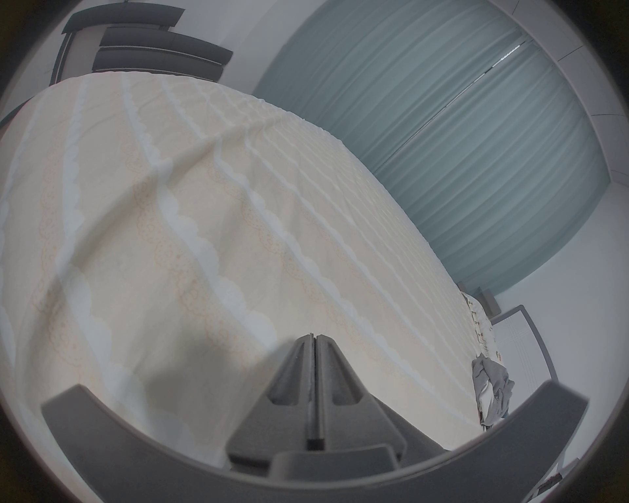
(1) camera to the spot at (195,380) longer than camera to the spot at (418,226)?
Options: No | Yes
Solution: No
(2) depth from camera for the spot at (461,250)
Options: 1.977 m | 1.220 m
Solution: 1.220 m
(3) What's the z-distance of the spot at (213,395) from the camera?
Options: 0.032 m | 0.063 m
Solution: 0.063 m
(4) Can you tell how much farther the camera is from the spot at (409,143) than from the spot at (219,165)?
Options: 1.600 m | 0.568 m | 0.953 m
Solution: 0.953 m
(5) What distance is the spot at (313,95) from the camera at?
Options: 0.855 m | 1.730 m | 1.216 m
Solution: 1.216 m
